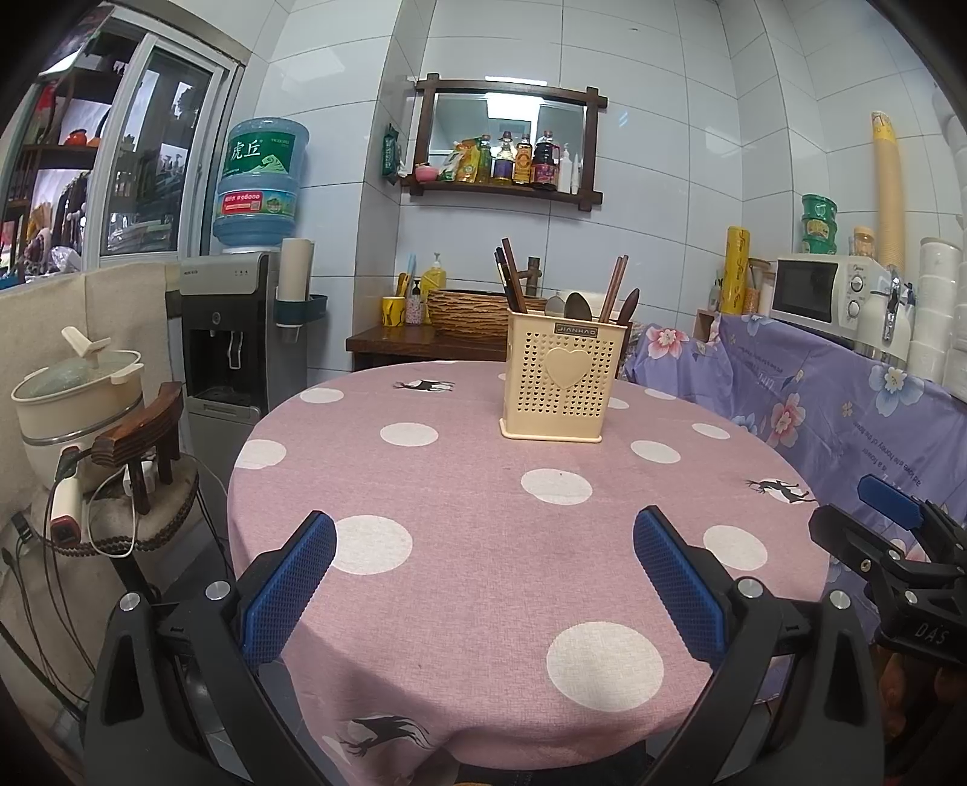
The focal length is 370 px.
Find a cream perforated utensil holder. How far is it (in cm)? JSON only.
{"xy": [562, 361], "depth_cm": 42.9}
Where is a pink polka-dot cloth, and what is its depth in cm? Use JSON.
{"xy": [485, 615], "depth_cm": 20.3}
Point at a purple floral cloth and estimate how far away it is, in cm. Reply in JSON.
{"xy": [777, 394], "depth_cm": 81.9}
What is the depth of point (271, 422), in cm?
42.9
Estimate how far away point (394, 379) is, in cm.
65.7
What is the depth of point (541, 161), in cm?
113.1
